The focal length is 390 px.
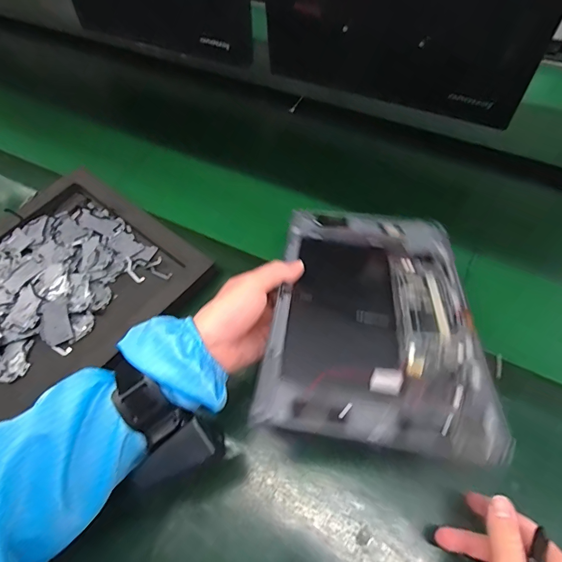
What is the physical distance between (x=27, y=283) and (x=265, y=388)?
0.340 metres

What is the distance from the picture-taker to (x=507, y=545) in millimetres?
268

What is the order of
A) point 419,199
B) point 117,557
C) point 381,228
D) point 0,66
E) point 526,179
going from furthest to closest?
point 0,66
point 419,199
point 526,179
point 381,228
point 117,557

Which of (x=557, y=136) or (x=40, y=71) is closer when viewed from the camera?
(x=557, y=136)

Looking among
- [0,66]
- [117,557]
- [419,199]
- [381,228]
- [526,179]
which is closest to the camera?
[117,557]

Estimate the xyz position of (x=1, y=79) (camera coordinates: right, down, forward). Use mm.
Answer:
(-759, -548, 1064)

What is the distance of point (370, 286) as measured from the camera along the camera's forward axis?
36.0 centimetres

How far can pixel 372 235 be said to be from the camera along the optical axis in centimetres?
41.9

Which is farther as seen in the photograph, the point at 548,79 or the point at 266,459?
the point at 548,79

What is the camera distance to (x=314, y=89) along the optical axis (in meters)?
0.676

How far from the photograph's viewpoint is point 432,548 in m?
0.327

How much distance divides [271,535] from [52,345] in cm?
29.8

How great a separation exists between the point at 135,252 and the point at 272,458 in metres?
0.290

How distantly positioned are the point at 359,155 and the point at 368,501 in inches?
24.94

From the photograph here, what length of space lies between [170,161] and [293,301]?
438 mm

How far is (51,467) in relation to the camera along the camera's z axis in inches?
10.62

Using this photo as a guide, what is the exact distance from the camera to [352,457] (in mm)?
367

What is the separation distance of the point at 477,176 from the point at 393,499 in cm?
58.7

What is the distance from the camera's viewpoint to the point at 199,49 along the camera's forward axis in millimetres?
692

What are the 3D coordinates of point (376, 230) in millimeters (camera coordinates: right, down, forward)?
(104, -55, 425)

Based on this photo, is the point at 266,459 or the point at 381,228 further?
the point at 381,228

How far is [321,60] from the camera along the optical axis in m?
0.621

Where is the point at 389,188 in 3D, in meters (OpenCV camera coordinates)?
(0.220, -0.188, 0.790)
